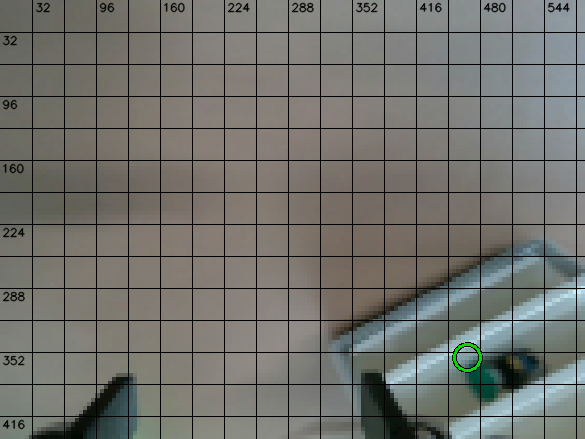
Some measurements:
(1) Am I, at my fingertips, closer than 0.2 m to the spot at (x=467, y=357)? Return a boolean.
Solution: false
